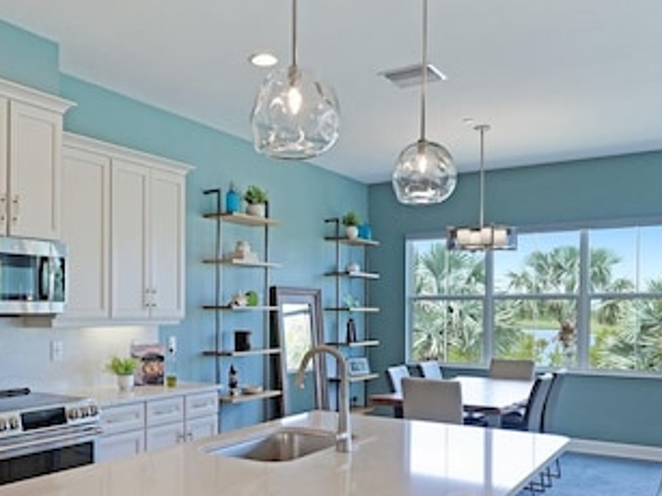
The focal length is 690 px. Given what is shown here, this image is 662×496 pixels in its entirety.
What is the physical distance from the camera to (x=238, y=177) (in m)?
5.97

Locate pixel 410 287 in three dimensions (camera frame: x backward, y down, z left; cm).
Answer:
(-814, 47, -87)

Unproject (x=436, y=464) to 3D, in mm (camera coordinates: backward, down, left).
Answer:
(-2279, 707, -335)

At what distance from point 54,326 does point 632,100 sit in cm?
431

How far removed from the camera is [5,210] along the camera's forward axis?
337 centimetres

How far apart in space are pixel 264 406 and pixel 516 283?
124 inches

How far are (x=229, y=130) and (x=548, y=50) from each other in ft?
8.26

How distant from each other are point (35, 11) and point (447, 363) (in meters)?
5.72

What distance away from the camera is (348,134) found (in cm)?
598

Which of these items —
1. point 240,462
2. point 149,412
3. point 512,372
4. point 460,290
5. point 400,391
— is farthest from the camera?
point 460,290

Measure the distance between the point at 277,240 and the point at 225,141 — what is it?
108 centimetres

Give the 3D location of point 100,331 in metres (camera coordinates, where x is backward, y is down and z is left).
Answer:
(-4.41, 0.55, 1.54)

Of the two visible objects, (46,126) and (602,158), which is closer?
(46,126)

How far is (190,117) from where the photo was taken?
17.7 feet

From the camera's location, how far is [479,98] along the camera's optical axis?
5.21m

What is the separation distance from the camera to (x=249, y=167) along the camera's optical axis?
20.0 ft

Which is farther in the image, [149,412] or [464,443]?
[149,412]

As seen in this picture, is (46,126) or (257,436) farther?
(46,126)

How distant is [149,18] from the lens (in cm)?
358

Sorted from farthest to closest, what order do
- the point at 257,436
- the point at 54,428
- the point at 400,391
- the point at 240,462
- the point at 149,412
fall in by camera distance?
the point at 400,391 → the point at 149,412 → the point at 54,428 → the point at 257,436 → the point at 240,462

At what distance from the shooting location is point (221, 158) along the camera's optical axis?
227 inches

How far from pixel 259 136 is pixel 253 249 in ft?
12.6

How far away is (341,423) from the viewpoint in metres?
2.51
